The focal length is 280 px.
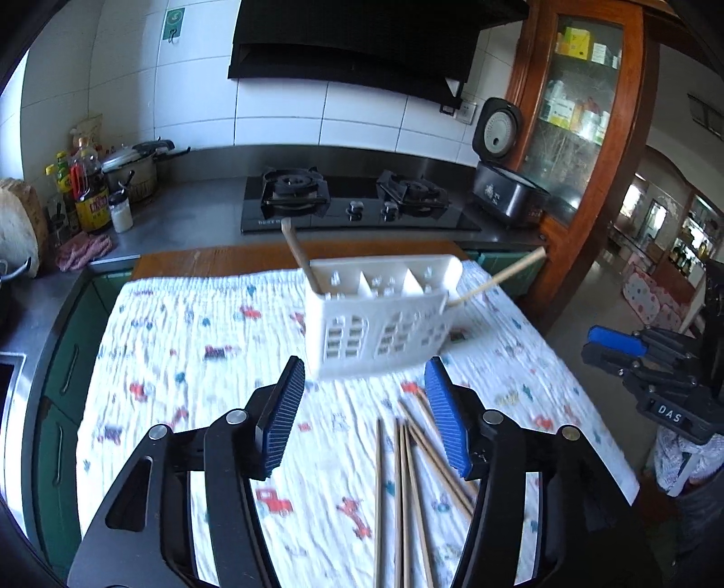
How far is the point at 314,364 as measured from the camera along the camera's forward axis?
12.76 inches

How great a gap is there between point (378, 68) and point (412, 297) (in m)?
0.938

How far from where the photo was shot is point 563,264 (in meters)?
0.922

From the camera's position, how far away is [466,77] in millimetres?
819

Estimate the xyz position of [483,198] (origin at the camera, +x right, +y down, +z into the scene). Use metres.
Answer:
(0.463, -0.367, 0.984)

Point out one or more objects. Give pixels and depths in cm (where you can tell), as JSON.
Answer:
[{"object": "pot", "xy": [131, 170]}, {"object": "black two-burner stove", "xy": [353, 199]}, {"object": "open rice cooker", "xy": [507, 181], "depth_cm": 87.3}]

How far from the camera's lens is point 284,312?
419 mm

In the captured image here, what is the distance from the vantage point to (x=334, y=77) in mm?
740

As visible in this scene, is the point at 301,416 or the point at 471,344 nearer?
the point at 301,416

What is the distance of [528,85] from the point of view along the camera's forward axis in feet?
2.816

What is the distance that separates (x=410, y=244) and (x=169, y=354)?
1.841 ft

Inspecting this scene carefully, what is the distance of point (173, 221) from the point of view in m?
0.599

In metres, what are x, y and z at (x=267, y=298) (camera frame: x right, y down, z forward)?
(-0.159, 0.010, 0.435)

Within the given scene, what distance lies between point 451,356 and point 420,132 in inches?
39.34

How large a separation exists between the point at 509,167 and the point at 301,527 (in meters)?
1.424

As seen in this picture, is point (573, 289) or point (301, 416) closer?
point (301, 416)

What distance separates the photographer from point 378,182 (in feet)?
3.252

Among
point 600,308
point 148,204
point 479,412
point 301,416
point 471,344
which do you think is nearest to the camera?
point 479,412
